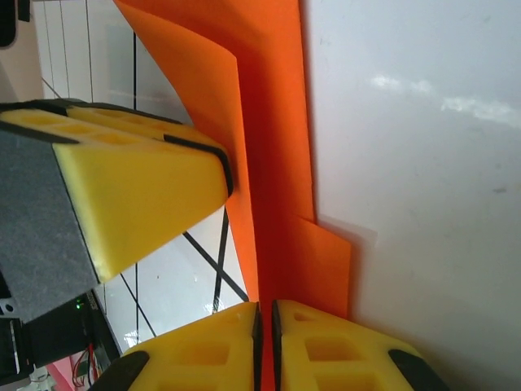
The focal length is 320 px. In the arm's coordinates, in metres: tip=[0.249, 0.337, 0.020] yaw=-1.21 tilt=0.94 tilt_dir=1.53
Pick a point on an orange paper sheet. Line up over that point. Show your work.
Orange paper sheet: pixel (229, 54)
Where the gripper would land: (291, 307)
Offset right in the image ~ -0.009 m
Offset up in the image ~ 0.074 m
Image right, in the arm's axes = (cos(yaw), sin(yaw)) = (cos(-1.21), sin(-1.21)) = (0.353, -0.936)
Image up, in the arm's axes = (-sin(yaw), cos(yaw)) = (0.936, 0.353)
Move = offset right * image right + offset up * image up = -0.009 * (0.353, -0.936) + 0.074 * (0.936, 0.353) = (0.066, 0.035) m
Goal = tip + move = (0.249, 0.337) + (0.066, 0.035) = (0.315, 0.372) m
Distance to move = sqrt(0.066**2 + 0.035**2) = 0.075 m
Lined up before the move (within 0.02 m)? 0.075 >= 0.02, so no
